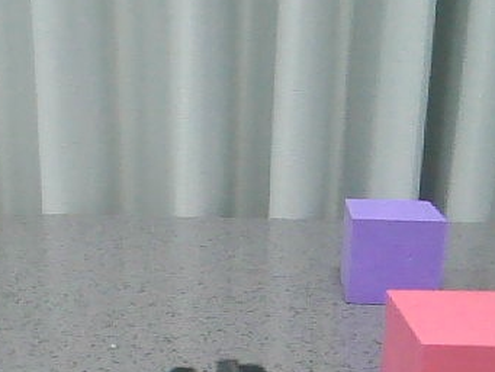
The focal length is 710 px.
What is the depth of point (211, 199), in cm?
72.5
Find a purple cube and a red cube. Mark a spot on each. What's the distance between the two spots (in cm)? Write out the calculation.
Purple cube: at (394, 239), depth ≈ 46.8 cm
Red cube: at (478, 366), depth ≈ 27.8 cm
Offset across the image ≈ 5.5 cm
Depth offset = 46.8 − 27.8 = 19.0 cm
Straight-line distance = √(offset across the image² + depth offset²) = √(5.5² + 19.0²) = 19.8 cm
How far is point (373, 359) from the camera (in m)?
0.401
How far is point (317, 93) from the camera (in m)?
0.692
